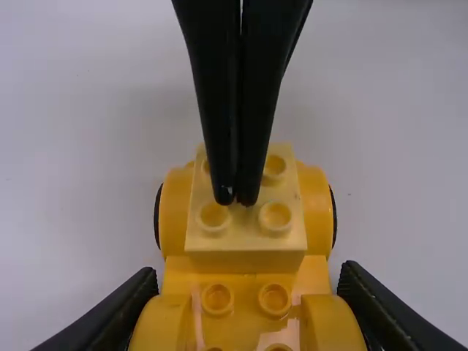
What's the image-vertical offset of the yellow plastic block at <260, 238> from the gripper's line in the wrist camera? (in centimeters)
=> up by 2.4 cm
